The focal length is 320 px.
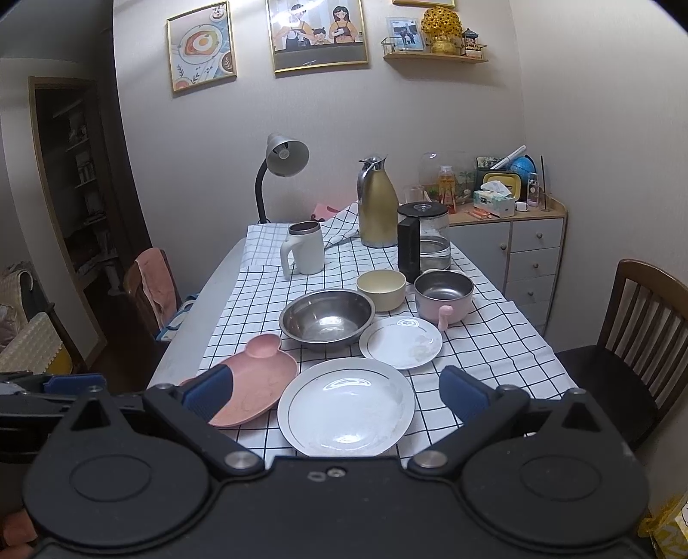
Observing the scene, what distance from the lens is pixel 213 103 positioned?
1.10 meters

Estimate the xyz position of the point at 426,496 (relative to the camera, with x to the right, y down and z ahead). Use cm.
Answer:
(1.5, 3.6, 4.6)

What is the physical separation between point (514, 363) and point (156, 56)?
165.8 centimetres

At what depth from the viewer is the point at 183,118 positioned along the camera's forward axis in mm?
1107

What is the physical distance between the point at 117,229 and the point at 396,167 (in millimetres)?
2526

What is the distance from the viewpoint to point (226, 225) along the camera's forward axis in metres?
1.36

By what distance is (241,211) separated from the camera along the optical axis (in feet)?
4.38

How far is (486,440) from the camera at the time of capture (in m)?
0.06

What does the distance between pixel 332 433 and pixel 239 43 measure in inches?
55.13

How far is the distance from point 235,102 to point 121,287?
8.511 ft

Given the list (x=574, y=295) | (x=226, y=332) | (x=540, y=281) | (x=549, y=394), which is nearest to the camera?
(x=549, y=394)

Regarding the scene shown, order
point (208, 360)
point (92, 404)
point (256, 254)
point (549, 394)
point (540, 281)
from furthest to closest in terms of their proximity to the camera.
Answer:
point (540, 281)
point (256, 254)
point (208, 360)
point (549, 394)
point (92, 404)

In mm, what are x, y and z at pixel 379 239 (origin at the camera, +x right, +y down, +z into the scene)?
(131, -170, 1006)

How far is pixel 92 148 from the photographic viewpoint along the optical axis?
201.0 cm

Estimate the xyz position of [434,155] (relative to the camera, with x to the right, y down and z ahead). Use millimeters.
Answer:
(385, -554, 1164)

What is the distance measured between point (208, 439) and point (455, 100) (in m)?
1.49

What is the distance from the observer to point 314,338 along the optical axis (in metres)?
0.64

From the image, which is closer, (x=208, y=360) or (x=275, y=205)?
(x=208, y=360)

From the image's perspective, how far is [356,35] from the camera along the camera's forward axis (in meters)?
0.99

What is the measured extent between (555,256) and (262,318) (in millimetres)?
1225

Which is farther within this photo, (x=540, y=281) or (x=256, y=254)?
(x=540, y=281)

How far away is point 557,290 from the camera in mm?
1231

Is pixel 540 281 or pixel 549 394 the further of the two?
pixel 540 281
